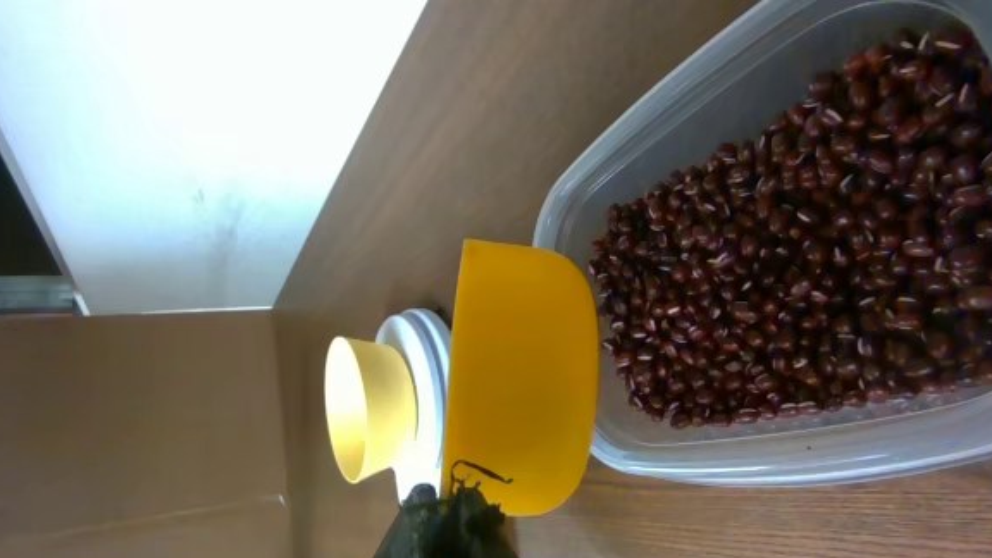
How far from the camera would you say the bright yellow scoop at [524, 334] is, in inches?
approximately 4.7 inches
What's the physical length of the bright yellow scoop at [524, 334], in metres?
approximately 0.060 metres
